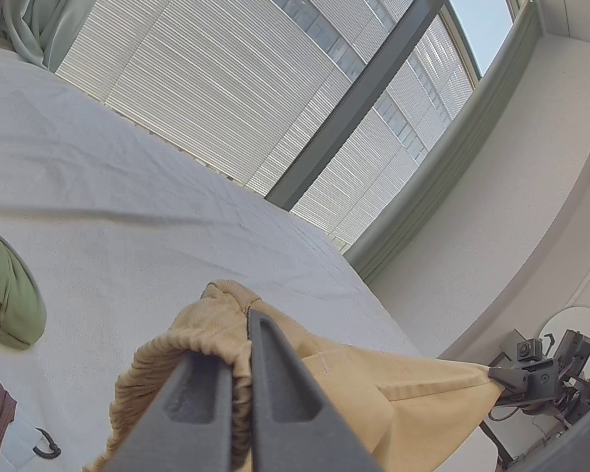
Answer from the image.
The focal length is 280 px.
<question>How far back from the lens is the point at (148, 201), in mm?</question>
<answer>608 millimetres</answer>
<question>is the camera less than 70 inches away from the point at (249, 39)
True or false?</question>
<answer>True</answer>
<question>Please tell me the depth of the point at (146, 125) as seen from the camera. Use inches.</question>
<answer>42.1 inches</answer>
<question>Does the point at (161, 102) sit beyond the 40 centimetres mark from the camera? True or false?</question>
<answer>True</answer>
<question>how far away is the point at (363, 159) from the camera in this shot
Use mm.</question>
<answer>1725 millimetres</answer>
